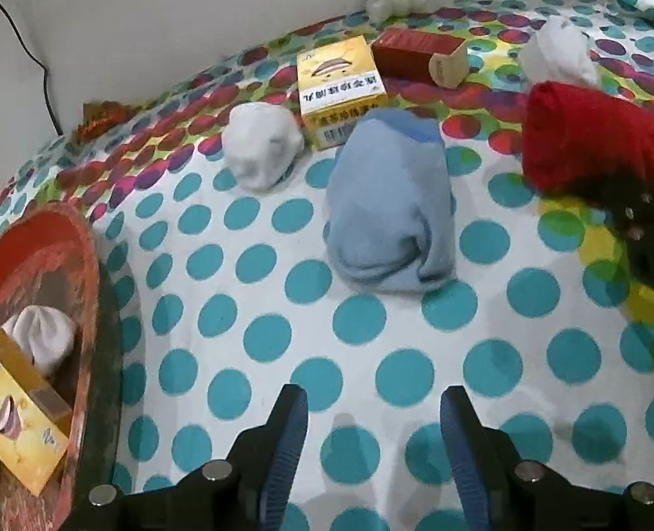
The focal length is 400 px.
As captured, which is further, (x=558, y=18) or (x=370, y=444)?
(x=558, y=18)

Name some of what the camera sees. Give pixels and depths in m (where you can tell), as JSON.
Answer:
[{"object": "red tray", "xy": [56, 224], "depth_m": 0.268}, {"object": "blue sock", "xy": [392, 211], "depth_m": 0.149}, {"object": "yellow box", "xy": [8, 417]}, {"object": "white sock", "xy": [40, 333], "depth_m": 0.203}, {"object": "red sock", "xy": [592, 140], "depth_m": 0.143}]

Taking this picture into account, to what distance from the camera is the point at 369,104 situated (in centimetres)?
21.4

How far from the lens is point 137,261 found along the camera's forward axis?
0.243 m

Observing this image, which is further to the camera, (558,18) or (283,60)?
(283,60)

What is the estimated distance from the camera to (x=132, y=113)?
0.376 m

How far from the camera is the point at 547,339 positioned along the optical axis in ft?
0.468

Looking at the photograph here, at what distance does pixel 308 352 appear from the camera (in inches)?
6.85

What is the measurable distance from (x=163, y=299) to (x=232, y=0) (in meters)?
0.289

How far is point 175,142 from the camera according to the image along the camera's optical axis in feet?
0.999

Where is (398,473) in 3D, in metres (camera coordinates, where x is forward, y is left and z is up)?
(0.135, -0.026, -0.080)

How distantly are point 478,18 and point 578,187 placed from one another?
0.721 ft

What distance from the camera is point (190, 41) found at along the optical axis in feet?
1.117

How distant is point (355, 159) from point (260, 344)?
0.316ft

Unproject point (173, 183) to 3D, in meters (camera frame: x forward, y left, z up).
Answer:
(0.273, 0.114, 0.061)

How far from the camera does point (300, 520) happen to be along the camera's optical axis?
136mm

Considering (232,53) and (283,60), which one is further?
(232,53)

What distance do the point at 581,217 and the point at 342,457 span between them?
158 millimetres
